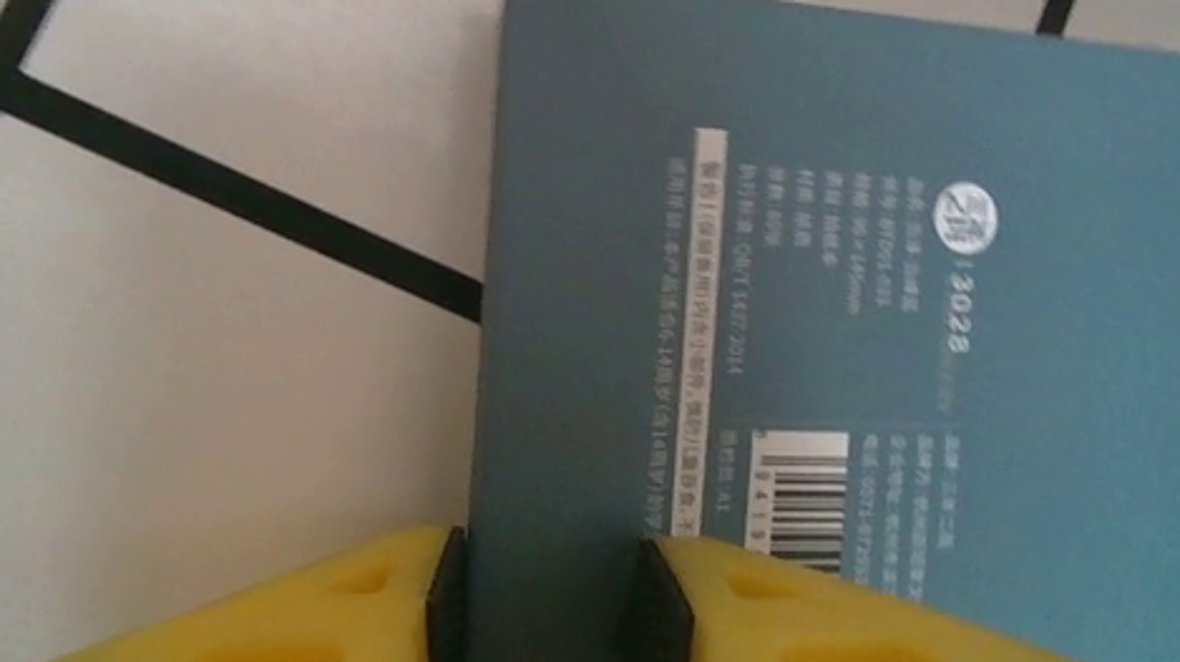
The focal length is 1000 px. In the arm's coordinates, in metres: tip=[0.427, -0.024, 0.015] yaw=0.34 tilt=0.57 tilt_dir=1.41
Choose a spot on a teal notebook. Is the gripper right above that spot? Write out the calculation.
Teal notebook: pixel (959, 318)
Spot straight below the gripper: (563, 579)
Gap right in the picture ≈ 0.039 m
Gap up in the picture ≈ 0.024 m
Picture right, in the arm's axes = (cos(yaw), sin(yaw)) = (cos(0.34), sin(0.34)) = (0.943, 0.333)
Picture up, in the arm's axes = (-sin(yaw), cos(yaw)) = (-0.333, 0.943)
Move = gap right × picture right + gap up × picture up = 0.039 × (0.943, 0.333) + 0.024 × (-0.333, 0.943) = (0.029, 0.036) m
Goal = tip + move = (0.427, -0.024) + (0.029, 0.036) = (0.456, 0.012) m
Length of the move = √(0.029² + 0.036²) = 0.046 m
Lined up (within 0.02 m)? 0.046 ≥ 0.02, so no
